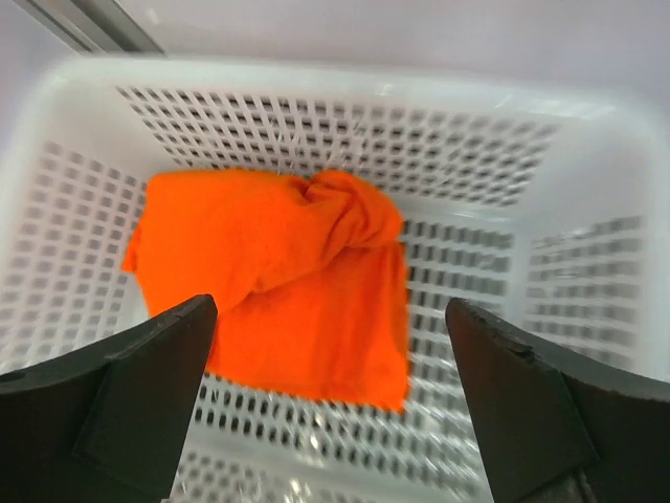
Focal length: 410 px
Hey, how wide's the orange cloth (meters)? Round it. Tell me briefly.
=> About 0.17 metres.
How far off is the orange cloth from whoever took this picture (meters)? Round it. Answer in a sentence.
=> I'd estimate 0.24 metres.
